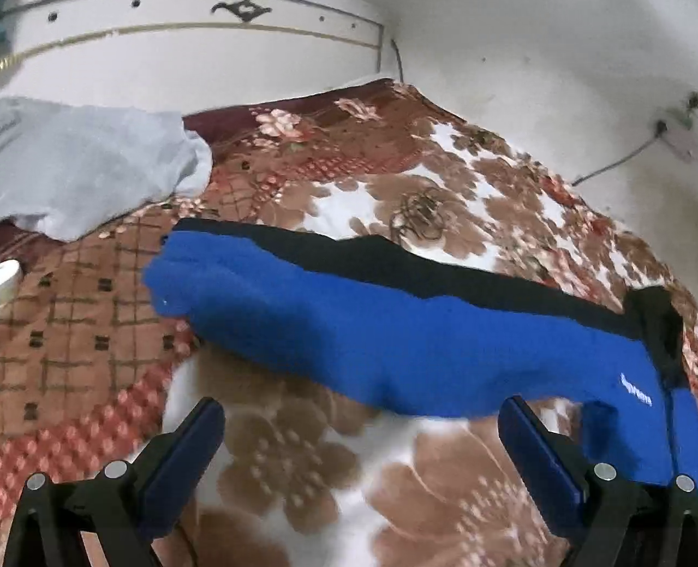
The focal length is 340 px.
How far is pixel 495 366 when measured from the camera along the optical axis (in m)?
0.279

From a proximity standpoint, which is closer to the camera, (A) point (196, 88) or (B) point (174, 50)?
(B) point (174, 50)

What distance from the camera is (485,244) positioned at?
1.591 ft

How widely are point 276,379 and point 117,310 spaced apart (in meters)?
0.130

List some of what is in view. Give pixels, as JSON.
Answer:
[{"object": "grey garment", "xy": [55, 171]}, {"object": "white headboard", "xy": [181, 40]}]

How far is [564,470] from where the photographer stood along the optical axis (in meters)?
0.060

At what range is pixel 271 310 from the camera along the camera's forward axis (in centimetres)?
22.2

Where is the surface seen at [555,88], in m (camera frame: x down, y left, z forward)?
(-0.607, -0.614, 0.743)

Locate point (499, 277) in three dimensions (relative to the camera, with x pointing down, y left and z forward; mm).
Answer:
(-10, -202, 419)

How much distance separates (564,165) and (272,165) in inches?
35.57

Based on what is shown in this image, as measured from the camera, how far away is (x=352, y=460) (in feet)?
0.633

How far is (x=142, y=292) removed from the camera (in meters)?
0.219

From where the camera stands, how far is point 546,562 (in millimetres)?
158

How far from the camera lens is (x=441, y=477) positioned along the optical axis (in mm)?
200

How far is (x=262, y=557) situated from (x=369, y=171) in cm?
51.8

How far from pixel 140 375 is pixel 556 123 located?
1.130 metres

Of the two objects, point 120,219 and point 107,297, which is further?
point 120,219

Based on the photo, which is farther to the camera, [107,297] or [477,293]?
[477,293]
